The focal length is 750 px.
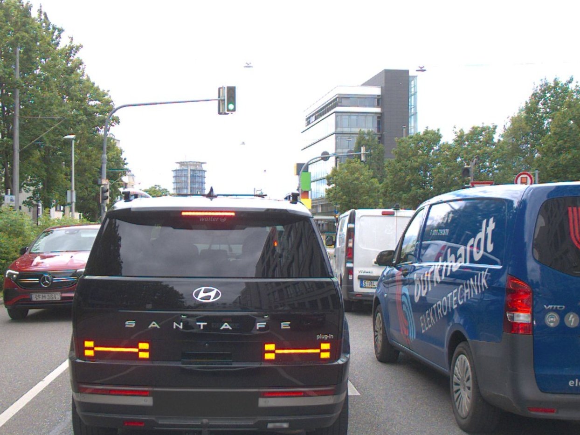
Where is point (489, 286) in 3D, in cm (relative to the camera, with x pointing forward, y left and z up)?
(563, -146, -48)

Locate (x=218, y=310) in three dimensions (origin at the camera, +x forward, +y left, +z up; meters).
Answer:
(4.27, 0.41, -0.51)

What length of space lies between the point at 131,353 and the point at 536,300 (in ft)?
8.76

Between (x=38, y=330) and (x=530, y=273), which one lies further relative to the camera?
(x=38, y=330)

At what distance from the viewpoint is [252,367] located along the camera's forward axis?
171 inches

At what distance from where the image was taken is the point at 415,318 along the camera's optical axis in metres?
7.64

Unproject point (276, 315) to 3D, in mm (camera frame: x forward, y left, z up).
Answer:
(4313, 78, -536)

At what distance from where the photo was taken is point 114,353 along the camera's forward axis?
4.38 meters

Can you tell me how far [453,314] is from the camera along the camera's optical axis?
6.36 meters

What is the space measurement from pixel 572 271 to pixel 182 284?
2.60 metres

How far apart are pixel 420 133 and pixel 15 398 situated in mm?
64986

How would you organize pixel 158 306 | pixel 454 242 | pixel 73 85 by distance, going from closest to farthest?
1. pixel 158 306
2. pixel 454 242
3. pixel 73 85

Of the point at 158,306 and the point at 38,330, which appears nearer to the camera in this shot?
the point at 158,306

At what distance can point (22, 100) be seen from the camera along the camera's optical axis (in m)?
40.3

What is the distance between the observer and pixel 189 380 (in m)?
4.25

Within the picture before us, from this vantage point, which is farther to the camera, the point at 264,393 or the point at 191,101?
the point at 191,101

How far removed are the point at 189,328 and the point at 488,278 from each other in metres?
2.46

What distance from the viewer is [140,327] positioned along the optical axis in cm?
429

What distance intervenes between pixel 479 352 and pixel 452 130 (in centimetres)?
5761

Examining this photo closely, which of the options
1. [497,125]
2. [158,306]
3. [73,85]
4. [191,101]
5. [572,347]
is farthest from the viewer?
[497,125]

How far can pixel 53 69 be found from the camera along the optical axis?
46869 millimetres

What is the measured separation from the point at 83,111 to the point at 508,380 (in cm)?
4556

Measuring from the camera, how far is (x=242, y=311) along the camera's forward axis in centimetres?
430
